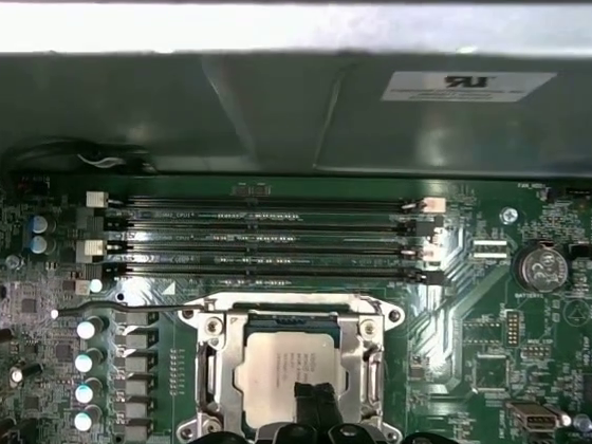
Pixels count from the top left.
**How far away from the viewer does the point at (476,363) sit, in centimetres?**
19.1 centimetres

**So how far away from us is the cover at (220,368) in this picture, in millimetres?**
181 millimetres

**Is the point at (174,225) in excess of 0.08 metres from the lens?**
yes

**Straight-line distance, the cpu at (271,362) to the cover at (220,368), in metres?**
0.023 metres

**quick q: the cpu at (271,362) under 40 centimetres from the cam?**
yes

